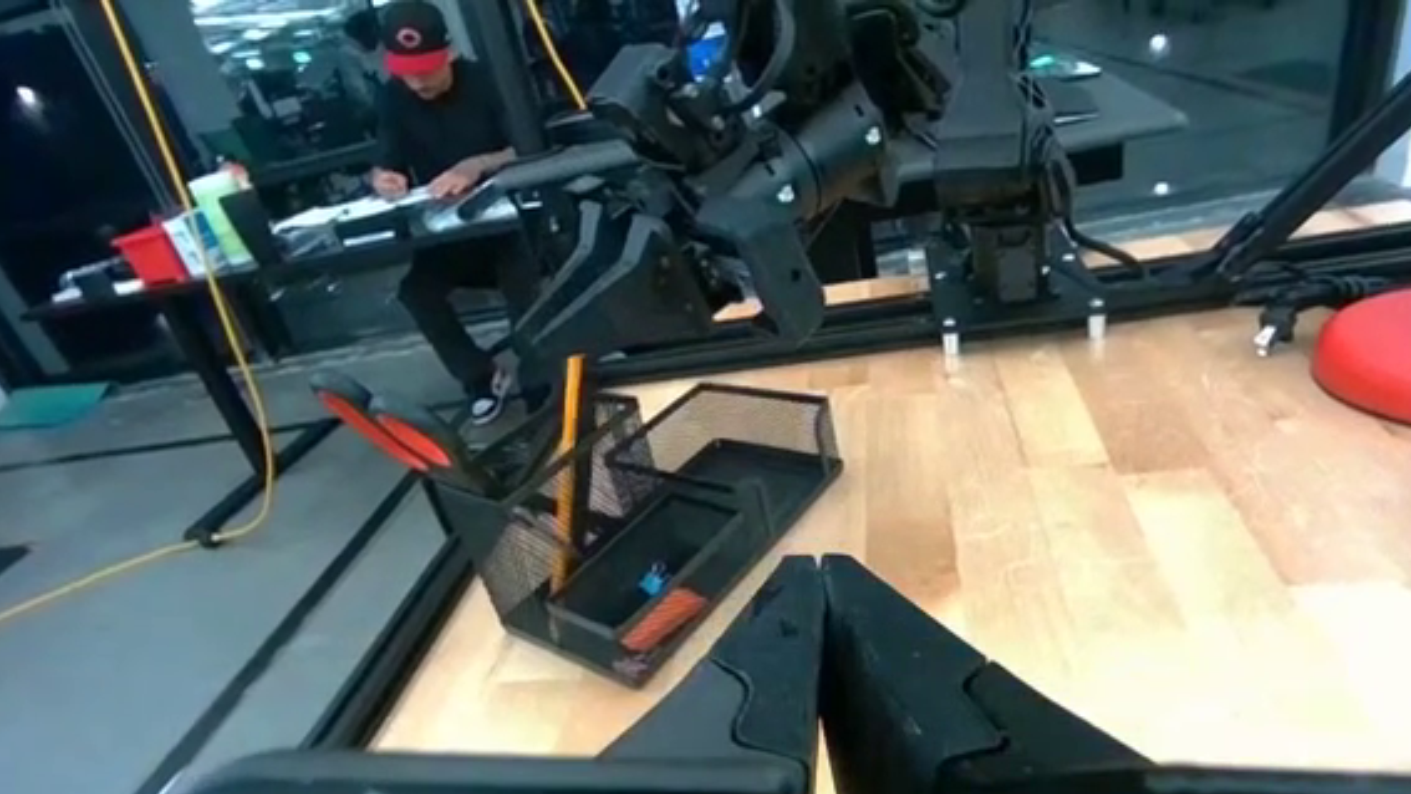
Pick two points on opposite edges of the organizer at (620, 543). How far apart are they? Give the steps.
True size ≈ 22.1 cm
Edge pixels: (497, 605), (833, 427)
Size in the image = sqrt((833 - 497)^2 + (605 - 427)^2) = 380 px
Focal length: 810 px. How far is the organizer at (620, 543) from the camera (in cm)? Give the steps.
Depth = focal length * true size / size in the image = 810 * 22.1 / 380 = 47.1 cm
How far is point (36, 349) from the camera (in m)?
3.63
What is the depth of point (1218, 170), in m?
3.15
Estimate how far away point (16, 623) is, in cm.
224.4
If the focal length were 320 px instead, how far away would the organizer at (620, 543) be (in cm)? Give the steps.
Depth = focal length * true size / size in the image = 320 * 22.1 / 380 = 18.6 cm
